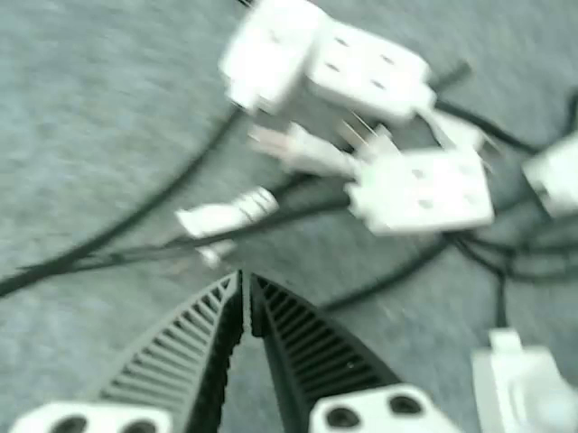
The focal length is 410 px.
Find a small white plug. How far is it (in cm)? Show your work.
Location: (300, 151)
Edge pixels: (293, 170), (312, 135)
Apparent span = sqrt((312 - 293)**2 + (170 - 135)**2) = 40 px
Physical span ~ 1.8 cm
Depth = focal length * physical span / apparent span = 410 * 1.8 / 40 = 18.4 cm
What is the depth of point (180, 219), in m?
0.17
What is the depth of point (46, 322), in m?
0.15
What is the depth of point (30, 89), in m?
0.18
